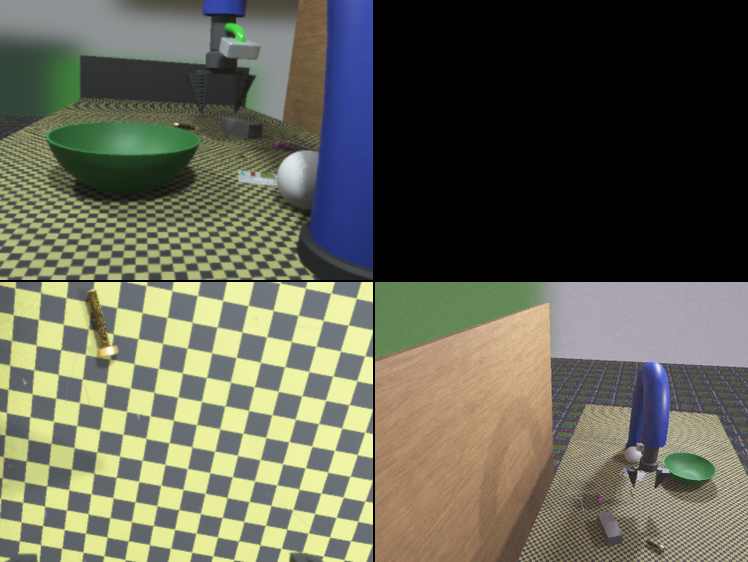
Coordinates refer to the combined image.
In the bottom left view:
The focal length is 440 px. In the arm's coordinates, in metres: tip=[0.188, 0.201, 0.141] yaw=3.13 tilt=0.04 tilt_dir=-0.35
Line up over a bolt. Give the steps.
Bolt: pixel (101, 326)
Where the gripper would land: (170, 471)
Error right in the picture ≈ -0.025 m
Error up in the picture ≈ 0.057 m
Picture right, in the arm's axes = (cos(yaw), sin(yaw)) = (cos(3.13), sin(3.13)) = (-1.000, 0.012)
Picture up, in the arm's axes = (-sin(yaw), cos(yaw)) = (-0.012, -1.000)
Move = error right * picture right + error up * picture up = -0.025 * (-1.000, 0.012) + 0.057 * (-0.012, -1.000) = (0.024, -0.057) m
Target = tip + move = (0.188, 0.201) + (0.024, -0.057) = (0.212, 0.144) m
Distance to move = sqrt(0.024^2 + (-0.057)^2) = 0.062 m
Lined up before moving (within 0.02 m)? 0.062 >= 0.02, so no
